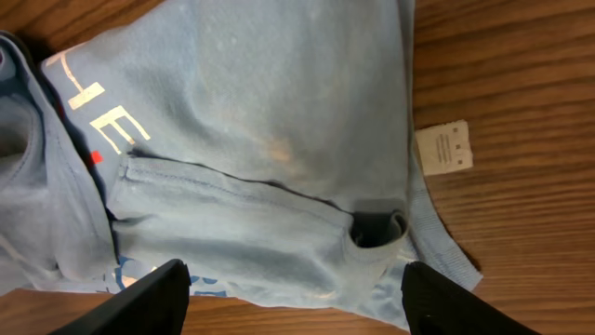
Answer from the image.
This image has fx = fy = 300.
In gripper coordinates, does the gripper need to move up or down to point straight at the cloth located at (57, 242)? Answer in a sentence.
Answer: Move down.
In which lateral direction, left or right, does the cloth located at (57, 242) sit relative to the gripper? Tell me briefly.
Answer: Going by the photo, left.
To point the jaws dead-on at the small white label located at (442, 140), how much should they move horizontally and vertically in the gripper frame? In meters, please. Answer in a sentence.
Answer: That's 0.071m right and 0.023m up.
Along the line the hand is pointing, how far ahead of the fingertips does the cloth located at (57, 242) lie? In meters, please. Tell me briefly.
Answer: Approximately 0.098m.
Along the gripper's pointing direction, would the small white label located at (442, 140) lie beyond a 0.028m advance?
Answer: Yes
